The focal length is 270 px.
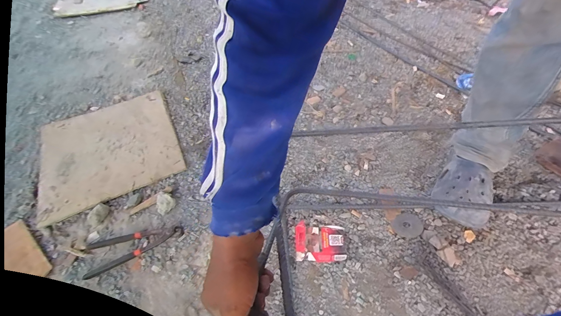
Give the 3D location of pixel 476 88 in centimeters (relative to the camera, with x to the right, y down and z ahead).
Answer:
(37.5, -13.2, 52.1)

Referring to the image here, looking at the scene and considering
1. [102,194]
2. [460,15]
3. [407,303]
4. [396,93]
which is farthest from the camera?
[460,15]

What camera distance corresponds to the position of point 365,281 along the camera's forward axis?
565 millimetres

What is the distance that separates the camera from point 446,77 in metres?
0.937

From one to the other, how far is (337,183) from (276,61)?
51.2 cm

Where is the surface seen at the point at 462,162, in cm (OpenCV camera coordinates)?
(42.2, 0.9, 63.2)

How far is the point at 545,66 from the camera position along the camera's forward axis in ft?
1.494

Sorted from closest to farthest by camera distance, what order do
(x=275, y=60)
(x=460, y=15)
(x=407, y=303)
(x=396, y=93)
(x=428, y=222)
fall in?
(x=275, y=60), (x=407, y=303), (x=428, y=222), (x=396, y=93), (x=460, y=15)

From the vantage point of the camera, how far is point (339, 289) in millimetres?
560

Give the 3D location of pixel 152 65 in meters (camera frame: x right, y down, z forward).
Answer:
(-0.526, -0.378, 1.118)

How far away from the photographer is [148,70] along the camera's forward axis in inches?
42.76

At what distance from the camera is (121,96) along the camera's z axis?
3.186ft

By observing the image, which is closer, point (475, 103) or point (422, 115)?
point (475, 103)

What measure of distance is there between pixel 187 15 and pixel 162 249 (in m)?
1.320

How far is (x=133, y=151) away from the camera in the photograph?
79.3 centimetres

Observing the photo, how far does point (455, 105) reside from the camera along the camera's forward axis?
86.2 centimetres

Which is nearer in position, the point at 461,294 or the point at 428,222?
the point at 461,294

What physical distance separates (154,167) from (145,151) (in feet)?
0.298

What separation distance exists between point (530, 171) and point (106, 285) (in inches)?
40.62

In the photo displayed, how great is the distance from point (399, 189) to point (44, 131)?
3.397ft

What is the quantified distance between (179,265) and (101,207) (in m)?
0.250

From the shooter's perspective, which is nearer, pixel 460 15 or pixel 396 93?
pixel 396 93

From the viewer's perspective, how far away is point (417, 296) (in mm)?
540
